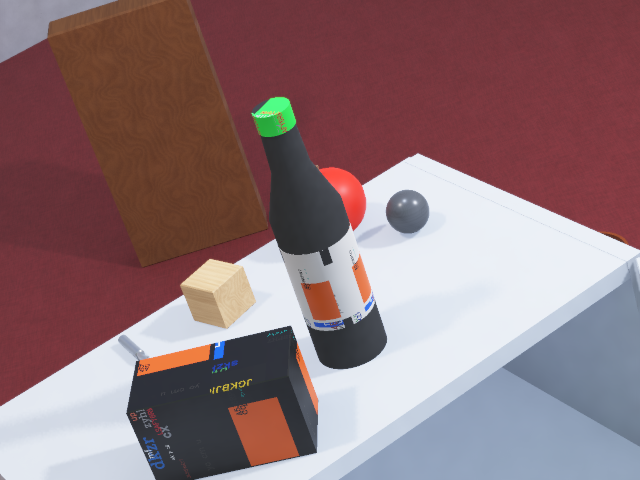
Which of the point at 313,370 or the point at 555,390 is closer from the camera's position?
the point at 313,370

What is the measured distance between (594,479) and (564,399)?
0.12 meters

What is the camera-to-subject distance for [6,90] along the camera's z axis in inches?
179.53

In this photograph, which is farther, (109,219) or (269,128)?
(109,219)

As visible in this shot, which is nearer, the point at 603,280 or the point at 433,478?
the point at 603,280

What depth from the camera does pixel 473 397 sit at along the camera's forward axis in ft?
5.20

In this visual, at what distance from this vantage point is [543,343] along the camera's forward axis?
1509 millimetres

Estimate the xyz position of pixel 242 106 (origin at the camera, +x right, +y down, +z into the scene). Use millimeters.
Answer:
(-196, -338, 4021)

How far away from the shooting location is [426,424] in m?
1.57

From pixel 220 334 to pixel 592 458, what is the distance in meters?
0.36

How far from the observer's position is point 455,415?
5.148ft

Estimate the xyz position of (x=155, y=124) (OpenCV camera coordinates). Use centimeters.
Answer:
(-34.3, -24.1, 330.7)

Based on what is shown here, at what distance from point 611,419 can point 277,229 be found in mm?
423

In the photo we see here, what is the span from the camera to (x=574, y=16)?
391.0 cm

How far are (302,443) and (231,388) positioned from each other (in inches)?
2.89

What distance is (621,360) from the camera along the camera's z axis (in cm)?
140.1

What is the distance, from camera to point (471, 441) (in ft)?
5.02
